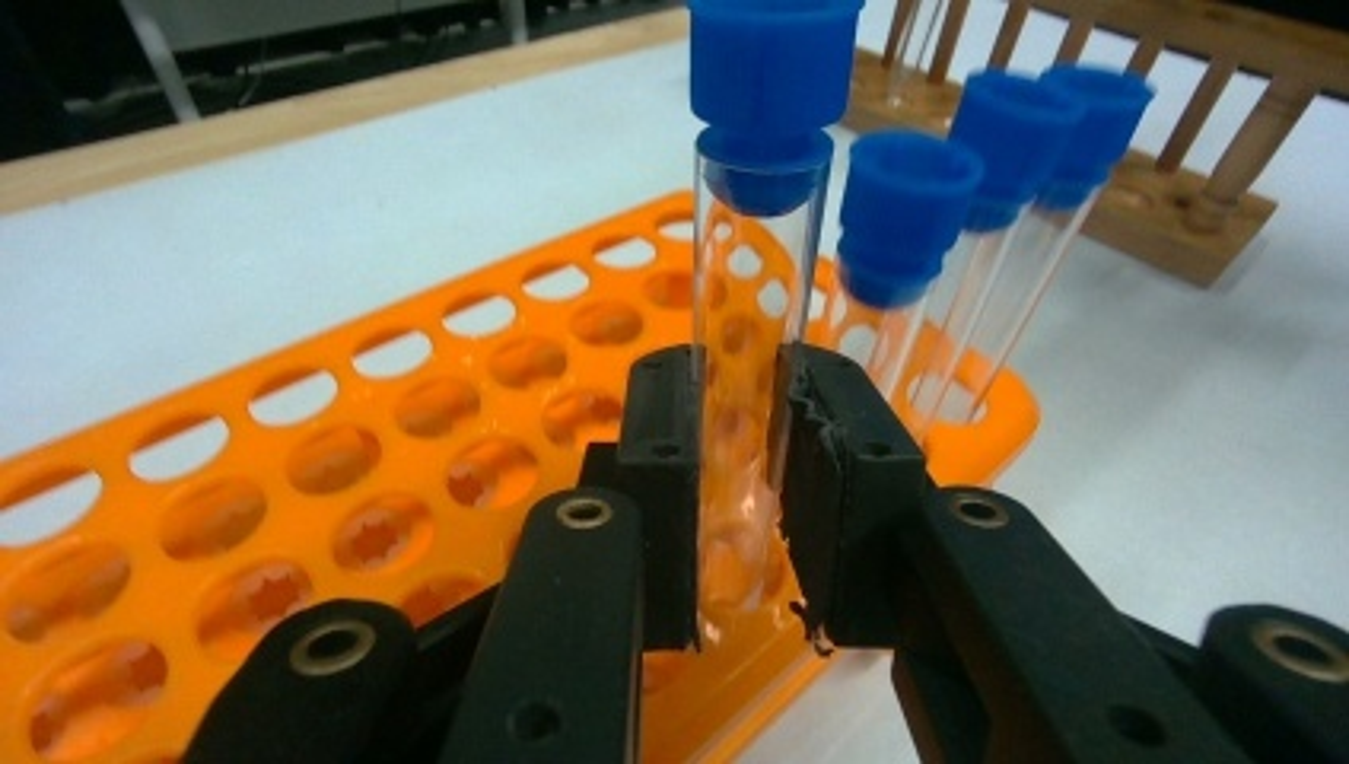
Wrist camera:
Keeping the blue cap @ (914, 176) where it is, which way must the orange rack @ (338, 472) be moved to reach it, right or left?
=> right
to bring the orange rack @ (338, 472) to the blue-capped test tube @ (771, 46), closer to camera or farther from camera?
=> closer
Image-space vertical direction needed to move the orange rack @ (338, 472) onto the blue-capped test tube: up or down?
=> up
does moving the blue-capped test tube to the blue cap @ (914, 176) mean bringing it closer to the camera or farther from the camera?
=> farther
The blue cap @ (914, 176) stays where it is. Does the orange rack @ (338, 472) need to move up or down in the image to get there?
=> up
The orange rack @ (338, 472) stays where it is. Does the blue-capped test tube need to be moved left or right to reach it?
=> left
